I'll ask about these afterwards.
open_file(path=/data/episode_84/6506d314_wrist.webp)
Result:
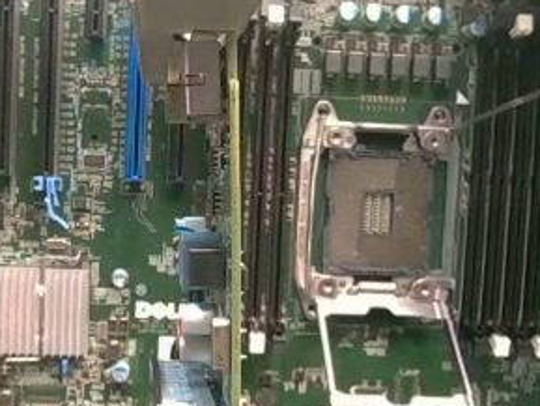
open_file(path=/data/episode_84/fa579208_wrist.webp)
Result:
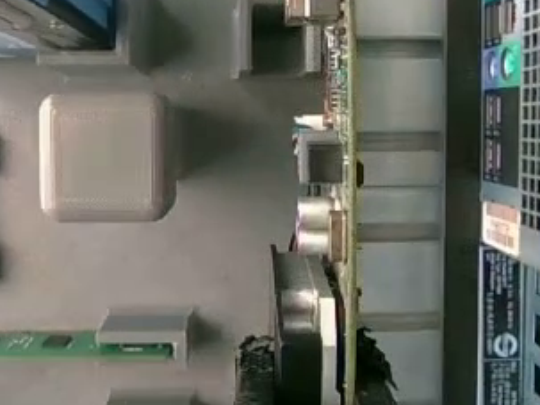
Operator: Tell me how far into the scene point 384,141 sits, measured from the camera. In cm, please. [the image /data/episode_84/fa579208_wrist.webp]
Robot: In camera coordinates, point 384,141 has a depth of 30.1 cm.
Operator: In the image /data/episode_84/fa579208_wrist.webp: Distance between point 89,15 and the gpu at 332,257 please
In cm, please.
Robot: Taking depth into account, point 89,15 and the gpu at 332,257 are 12.5 cm apart.
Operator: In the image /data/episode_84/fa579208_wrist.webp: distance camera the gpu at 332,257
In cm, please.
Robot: The camera depth at the gpu at 332,257 is 14.9 cm.
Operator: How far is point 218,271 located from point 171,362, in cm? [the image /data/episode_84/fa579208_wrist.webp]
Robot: The 3D distance between point 218,271 and point 171,362 comes to 4.3 cm.
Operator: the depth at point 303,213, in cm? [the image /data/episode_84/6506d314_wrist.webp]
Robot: From the lens, point 303,213 is about 35.4 cm away.
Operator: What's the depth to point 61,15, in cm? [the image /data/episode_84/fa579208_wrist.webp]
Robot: The distance between the lens and point 61,15 is 19.4 cm.
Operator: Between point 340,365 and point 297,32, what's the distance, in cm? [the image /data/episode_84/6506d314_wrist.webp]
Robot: The estimated distance from point 297,32 to point 340,365 is 15.8 cm.
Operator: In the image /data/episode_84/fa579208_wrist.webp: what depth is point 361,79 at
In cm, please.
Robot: The distance between the lens and point 361,79 is 29.8 cm.
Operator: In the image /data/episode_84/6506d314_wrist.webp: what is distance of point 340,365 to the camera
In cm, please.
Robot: The estimated depth of point 340,365 from the camera is 36.0 cm.
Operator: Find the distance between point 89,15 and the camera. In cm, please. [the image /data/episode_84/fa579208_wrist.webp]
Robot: The distance from the camera to point 89,15 is 22.2 cm.
